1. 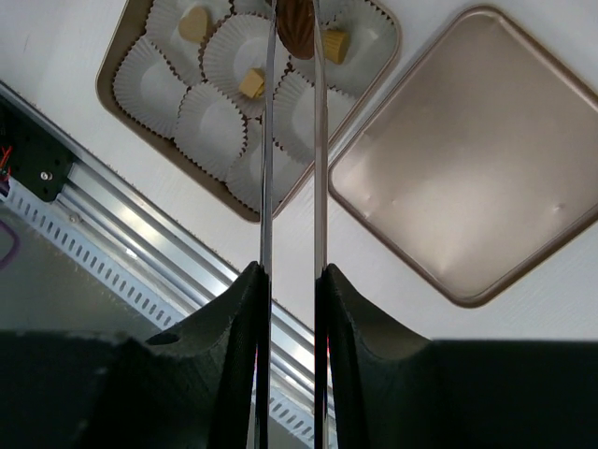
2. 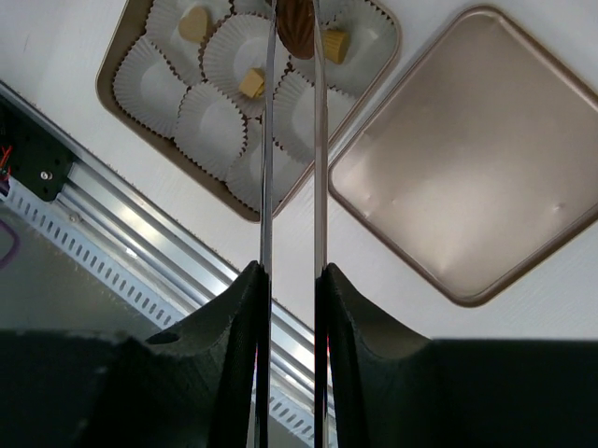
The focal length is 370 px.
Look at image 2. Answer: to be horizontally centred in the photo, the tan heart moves right.
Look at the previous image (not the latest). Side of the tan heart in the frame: left.
